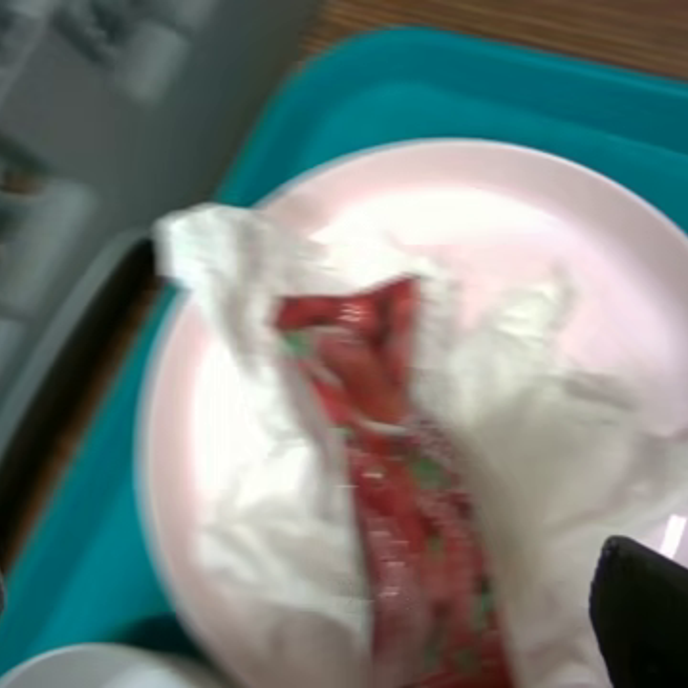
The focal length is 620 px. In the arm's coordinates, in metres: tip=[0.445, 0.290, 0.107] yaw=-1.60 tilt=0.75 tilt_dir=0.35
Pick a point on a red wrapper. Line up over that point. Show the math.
Red wrapper: pixel (436, 637)
Going straight down, the gripper lands at: (376, 545)
Offset right in the image ≈ 0.014 m
Offset up in the image ≈ -0.021 m
Image right, in the arm's axes = (cos(yaw), sin(yaw)) = (cos(-1.60), sin(-1.60)) = (-0.029, -1.000)
Image up, in the arm's axes = (-sin(yaw), cos(yaw)) = (1.000, -0.029)
Move = offset right × image right + offset up × image up = 0.014 × (-0.029, -1.000) + (-0.021) × (1.000, -0.029) = (-0.021, -0.013) m
New position = tip + move = (0.445, 0.290) + (-0.021, -0.013) = (0.424, 0.277) m
Length of the move = √((-0.021)² + (-0.013)²) = 0.025 m
Lined up before the move (within 0.02 m)? 0.025 ≥ 0.02, so no
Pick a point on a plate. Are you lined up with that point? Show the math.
Plate: pixel (495, 207)
Going straight down, the gripper lands at: (376, 545)
Offset right in the image ≈ 0.034 m
Offset up in the image ≈ 0.100 m
Image right, in the arm's axes = (cos(yaw), sin(yaw)) = (cos(-1.60), sin(-1.60)) = (-0.029, -1.000)
Image up, in the arm's axes = (-sin(yaw), cos(yaw)) = (1.000, -0.029)
Move = offset right × image right + offset up × image up = 0.034 × (-0.029, -1.000) + 0.100 × (1.000, -0.029) = (0.099, -0.037) m
New position = tip + move = (0.445, 0.290) + (0.099, -0.037) = (0.544, 0.253) m
Length of the move = √(0.099² + (-0.037)²) = 0.106 m
Lined up (within 0.02 m)? 0.106 ≥ 0.02, so no
